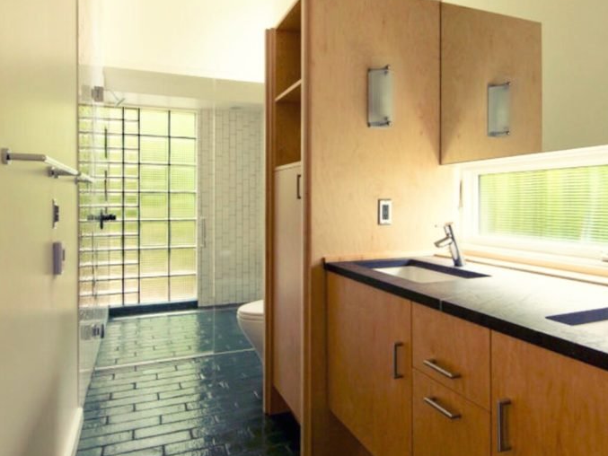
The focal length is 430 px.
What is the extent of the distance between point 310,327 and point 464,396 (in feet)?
2.88

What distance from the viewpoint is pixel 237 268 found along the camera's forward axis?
4.11 meters

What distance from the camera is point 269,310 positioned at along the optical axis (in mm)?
2505

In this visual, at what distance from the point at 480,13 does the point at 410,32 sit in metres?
0.31

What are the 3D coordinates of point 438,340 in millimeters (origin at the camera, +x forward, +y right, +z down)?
(1240, 384, 319)

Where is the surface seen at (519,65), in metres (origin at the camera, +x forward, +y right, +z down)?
(1.72, 0.88, -0.66)

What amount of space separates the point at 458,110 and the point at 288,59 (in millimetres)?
1002

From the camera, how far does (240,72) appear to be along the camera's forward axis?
398 cm

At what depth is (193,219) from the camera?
14.2 ft

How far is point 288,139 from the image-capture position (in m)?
2.45

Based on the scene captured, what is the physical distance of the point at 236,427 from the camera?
2318mm

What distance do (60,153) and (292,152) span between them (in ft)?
3.80

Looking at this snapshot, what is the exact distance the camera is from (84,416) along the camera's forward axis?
97.0 inches

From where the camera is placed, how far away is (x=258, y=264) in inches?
157

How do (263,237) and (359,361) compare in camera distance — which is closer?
(359,361)

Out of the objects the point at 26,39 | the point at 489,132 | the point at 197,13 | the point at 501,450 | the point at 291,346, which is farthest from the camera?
the point at 197,13

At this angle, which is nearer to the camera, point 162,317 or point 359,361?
point 359,361

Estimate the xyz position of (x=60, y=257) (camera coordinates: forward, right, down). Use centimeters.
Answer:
(173, -97, 11)

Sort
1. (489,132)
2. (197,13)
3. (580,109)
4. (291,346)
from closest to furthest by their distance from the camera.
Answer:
(580,109), (489,132), (291,346), (197,13)

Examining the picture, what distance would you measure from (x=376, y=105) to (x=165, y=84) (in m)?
2.40

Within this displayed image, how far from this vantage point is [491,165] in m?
2.05

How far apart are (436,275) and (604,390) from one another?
1150mm

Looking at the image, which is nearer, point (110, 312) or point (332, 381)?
point (332, 381)
